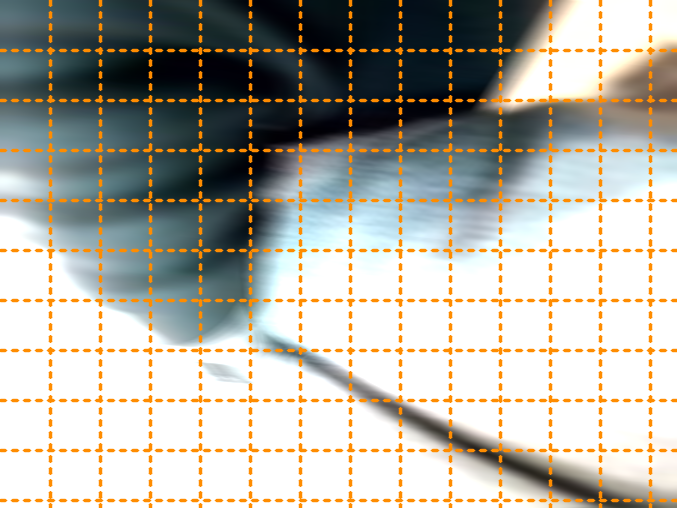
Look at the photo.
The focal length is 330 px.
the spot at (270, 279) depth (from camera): 3 inches.
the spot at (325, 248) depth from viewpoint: 3 inches.
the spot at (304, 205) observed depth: 3 inches.
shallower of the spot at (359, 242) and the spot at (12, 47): The spot at (12, 47).
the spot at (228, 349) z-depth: 3 inches.
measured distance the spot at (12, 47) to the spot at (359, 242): 2 inches.
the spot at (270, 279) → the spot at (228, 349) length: 1 inch.
